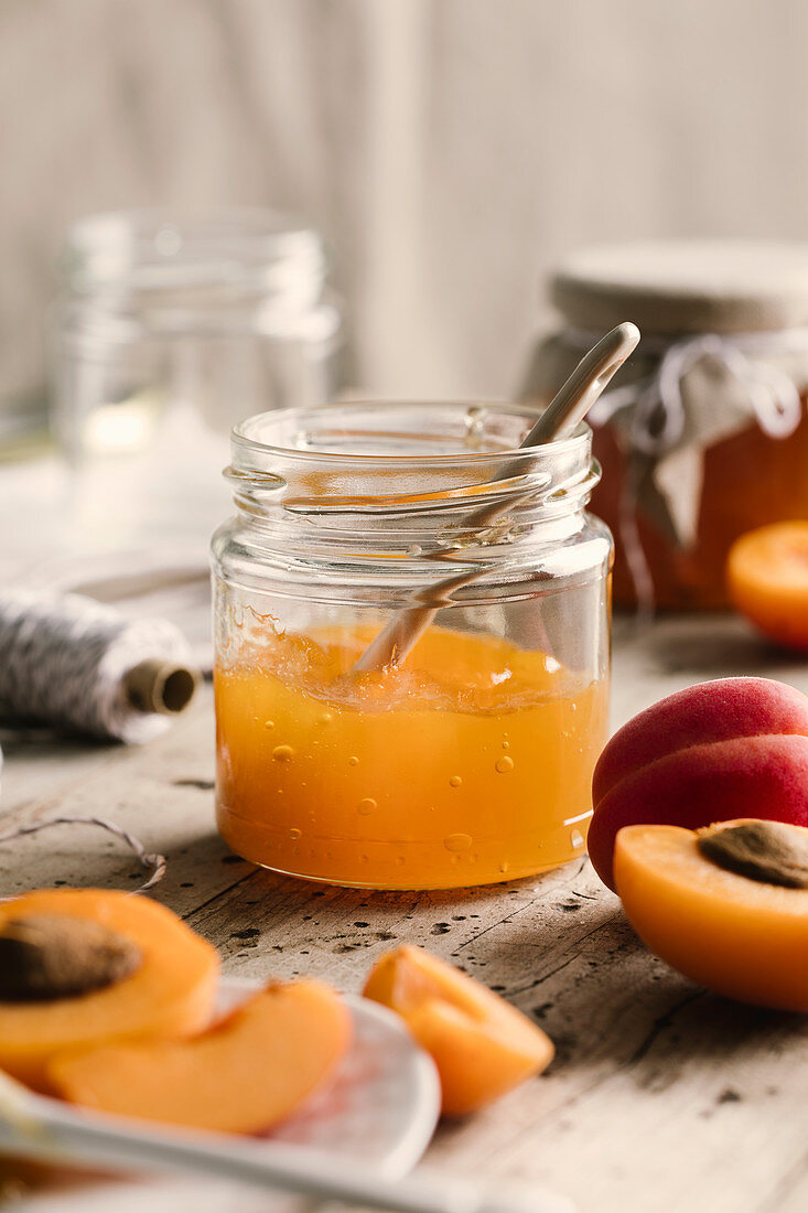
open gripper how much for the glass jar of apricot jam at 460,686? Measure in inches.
2.8 in.

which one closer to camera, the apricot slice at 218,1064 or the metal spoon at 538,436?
The apricot slice.

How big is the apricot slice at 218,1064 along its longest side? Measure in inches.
1.6 in.

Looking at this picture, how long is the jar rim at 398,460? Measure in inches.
2.6 in.

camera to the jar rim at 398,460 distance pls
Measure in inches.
15.2 in.

